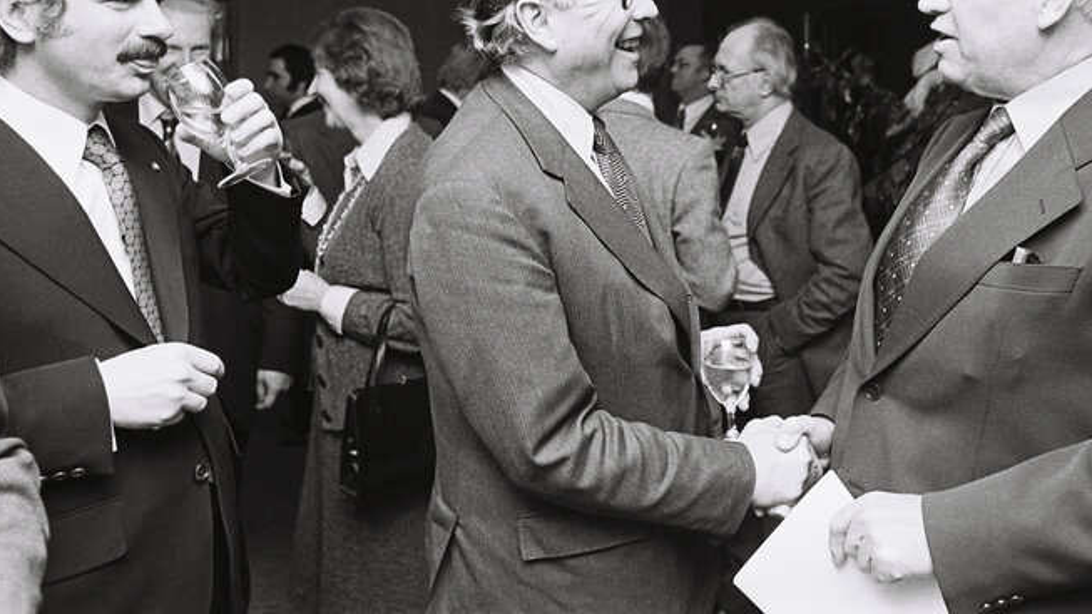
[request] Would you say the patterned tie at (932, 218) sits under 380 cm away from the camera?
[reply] Yes
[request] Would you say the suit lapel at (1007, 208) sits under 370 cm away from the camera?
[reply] Yes
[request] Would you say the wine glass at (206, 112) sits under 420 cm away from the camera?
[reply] Yes
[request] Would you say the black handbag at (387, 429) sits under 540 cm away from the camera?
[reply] Yes
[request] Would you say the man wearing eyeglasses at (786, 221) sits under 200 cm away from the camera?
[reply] No
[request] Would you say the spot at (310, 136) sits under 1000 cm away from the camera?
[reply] Yes
